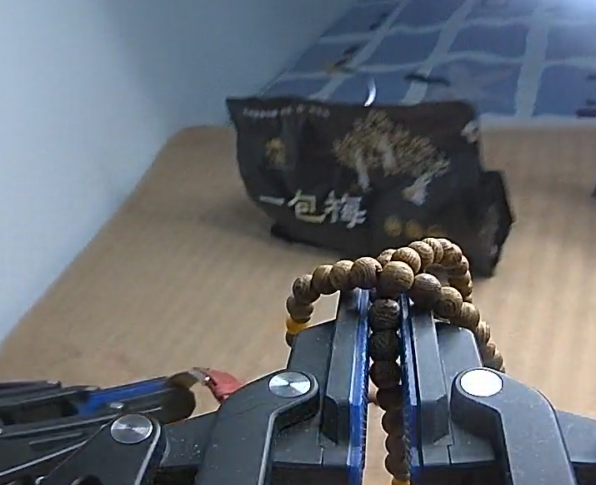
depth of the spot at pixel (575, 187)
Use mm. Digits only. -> 419
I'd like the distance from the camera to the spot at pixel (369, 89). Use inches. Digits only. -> 28.1
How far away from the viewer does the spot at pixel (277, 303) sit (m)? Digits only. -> 0.453
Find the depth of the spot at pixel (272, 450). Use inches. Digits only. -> 2.8
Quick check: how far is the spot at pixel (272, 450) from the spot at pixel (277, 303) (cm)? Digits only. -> 38.3
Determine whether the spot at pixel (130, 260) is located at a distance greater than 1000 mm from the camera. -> nope
